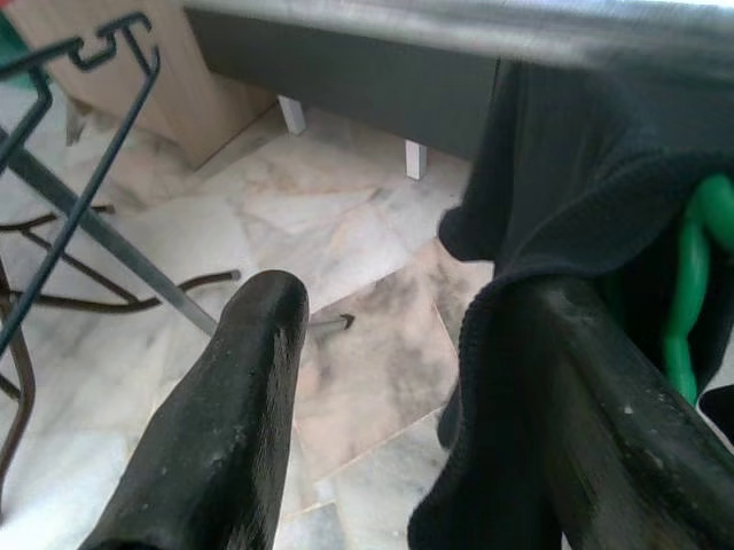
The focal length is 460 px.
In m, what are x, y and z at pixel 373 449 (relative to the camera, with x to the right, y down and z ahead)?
(0.011, 0.297, 0.775)

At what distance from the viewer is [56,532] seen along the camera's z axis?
2.393ft

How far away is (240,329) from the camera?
0.07 meters

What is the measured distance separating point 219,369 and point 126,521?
23 mm

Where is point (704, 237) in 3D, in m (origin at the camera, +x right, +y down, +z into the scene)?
(0.055, -0.006, 0.073)

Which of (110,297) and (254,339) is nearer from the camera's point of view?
(254,339)

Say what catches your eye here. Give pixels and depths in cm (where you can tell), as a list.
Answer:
- black garment (575, 196)
- dark wire rack (68, 126)
- green hanger (688, 287)
- marble floor (344, 251): 99.8 cm

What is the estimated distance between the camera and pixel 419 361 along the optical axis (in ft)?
2.82

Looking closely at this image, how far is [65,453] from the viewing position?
79.4 cm

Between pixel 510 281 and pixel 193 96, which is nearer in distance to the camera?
pixel 510 281

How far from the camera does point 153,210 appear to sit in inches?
43.07

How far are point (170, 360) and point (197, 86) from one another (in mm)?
643

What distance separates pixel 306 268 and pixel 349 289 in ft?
0.35

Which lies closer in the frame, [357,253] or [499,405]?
[499,405]

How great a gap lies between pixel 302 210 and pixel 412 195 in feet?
0.84

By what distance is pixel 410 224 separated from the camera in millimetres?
1026

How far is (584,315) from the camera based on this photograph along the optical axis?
0.234 feet

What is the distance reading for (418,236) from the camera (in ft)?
3.31
